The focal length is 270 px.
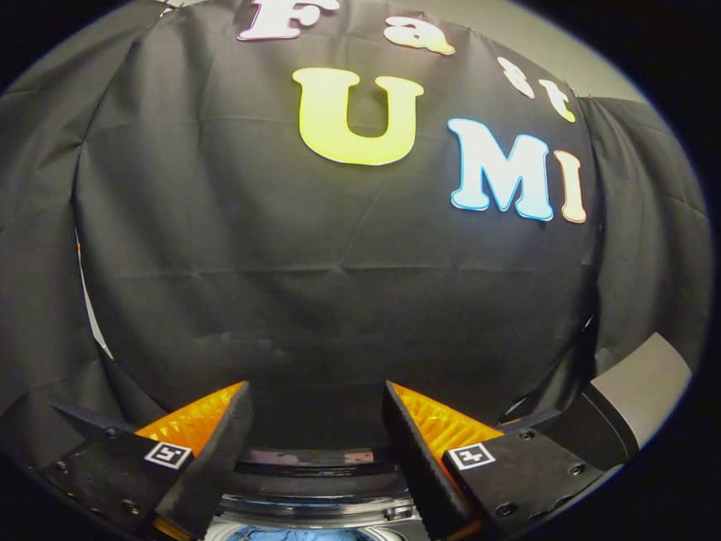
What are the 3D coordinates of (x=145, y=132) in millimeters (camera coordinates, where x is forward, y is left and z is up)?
(340, 414, 336)

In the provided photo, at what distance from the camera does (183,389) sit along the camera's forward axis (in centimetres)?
49.6

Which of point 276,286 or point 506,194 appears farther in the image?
point 506,194

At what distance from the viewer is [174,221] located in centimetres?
42.9

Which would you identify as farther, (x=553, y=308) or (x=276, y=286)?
(x=553, y=308)

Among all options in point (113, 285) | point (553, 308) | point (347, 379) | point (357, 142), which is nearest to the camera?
point (113, 285)

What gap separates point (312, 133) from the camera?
0.504 m

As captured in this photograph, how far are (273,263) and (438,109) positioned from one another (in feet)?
1.988

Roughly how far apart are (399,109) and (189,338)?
779 mm

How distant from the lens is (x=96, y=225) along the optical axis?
33.1 centimetres

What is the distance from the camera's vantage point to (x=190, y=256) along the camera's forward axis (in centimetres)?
45.9

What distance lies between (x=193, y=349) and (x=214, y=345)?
0.175 ft

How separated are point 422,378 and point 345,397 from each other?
22.6cm

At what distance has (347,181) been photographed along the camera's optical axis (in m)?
0.546

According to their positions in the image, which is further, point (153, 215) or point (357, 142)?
point (357, 142)

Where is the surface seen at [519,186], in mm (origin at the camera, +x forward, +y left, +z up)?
(650, -471, 281)

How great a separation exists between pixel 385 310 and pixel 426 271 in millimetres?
143

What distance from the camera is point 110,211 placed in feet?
1.132

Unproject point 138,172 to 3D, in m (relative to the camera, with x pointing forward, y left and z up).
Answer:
(0.361, 0.421, 0.235)

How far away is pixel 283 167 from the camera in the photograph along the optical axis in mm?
499

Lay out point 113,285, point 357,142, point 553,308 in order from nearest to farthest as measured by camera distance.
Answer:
point 113,285 < point 357,142 < point 553,308

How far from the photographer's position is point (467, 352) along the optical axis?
2.337ft

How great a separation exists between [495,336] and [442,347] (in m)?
0.196
